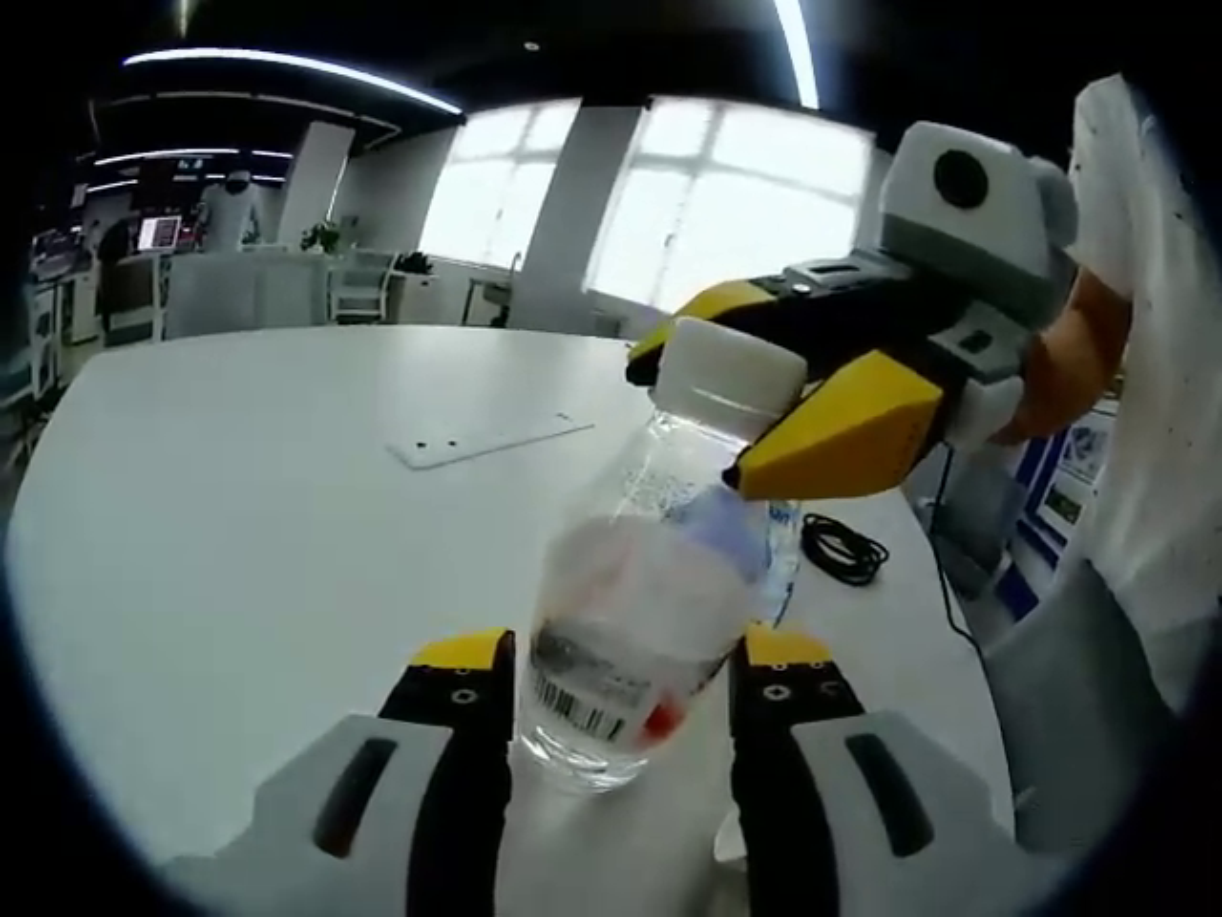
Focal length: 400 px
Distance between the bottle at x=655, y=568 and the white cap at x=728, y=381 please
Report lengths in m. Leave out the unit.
0.040
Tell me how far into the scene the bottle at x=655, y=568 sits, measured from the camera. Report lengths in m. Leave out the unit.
0.078
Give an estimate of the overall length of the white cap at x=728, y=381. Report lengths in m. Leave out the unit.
0.028
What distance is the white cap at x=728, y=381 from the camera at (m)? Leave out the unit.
0.078
